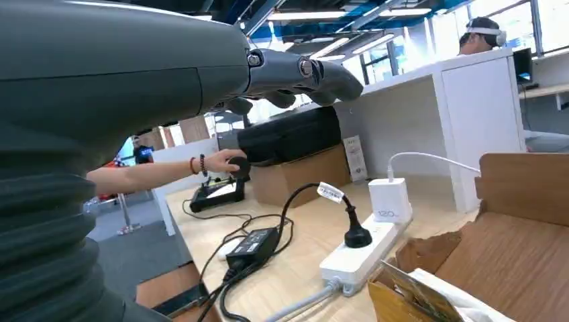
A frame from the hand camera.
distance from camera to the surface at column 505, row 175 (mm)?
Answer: Approximately 261 mm.
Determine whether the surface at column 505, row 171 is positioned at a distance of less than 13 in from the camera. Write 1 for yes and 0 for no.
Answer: 1
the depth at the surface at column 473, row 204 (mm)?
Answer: It's roughly 468 mm from the lens.
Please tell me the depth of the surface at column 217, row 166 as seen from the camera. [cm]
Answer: It's about 84.4 cm away.
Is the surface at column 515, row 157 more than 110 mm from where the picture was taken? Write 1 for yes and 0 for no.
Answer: 1
